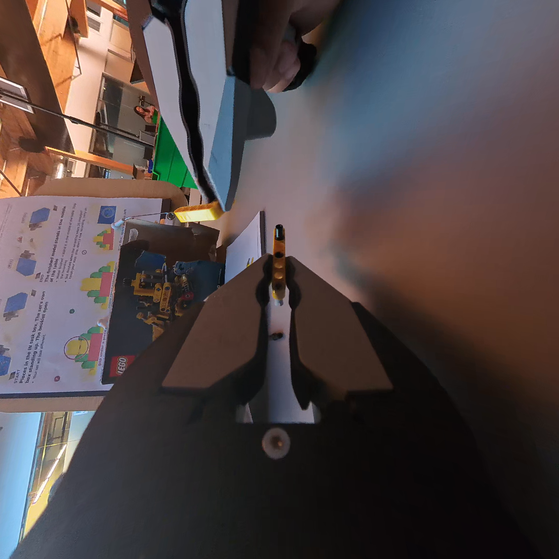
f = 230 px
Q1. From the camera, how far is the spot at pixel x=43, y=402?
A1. 29.4 centimeters

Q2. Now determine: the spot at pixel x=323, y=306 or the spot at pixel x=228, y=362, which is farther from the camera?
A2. The spot at pixel x=323, y=306

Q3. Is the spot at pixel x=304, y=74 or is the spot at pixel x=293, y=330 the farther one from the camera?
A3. The spot at pixel x=304, y=74

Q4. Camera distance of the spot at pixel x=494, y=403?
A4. 7.6 centimeters

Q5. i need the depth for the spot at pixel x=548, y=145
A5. 7.2 centimeters

